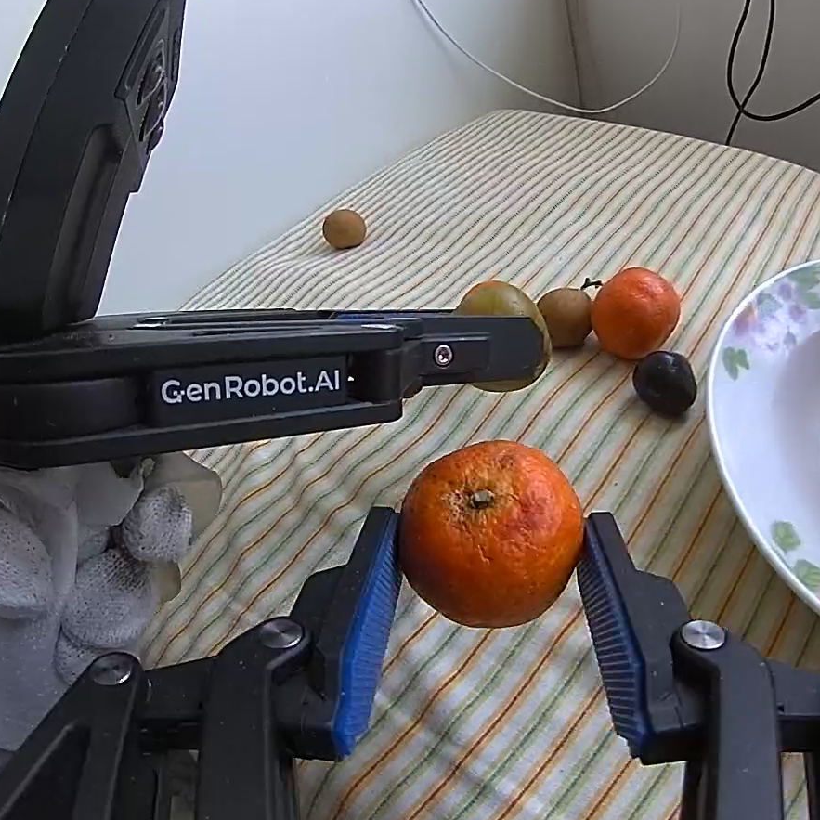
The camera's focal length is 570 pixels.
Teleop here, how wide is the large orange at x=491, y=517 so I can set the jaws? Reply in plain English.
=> 3.6 centimeters
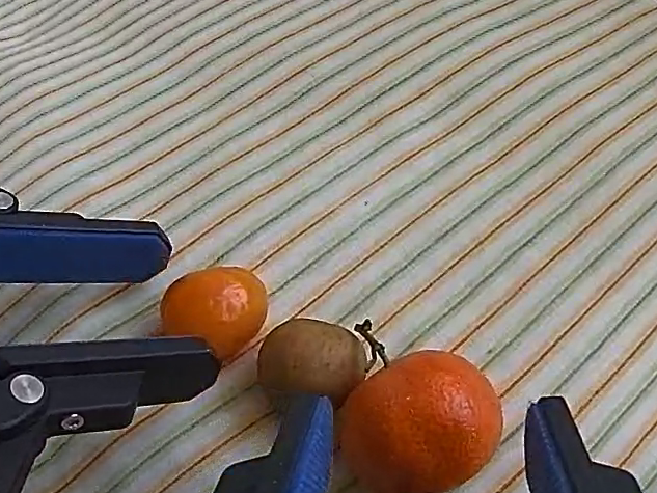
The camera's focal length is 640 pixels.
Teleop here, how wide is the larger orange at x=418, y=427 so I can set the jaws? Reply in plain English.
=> 3.7 centimeters
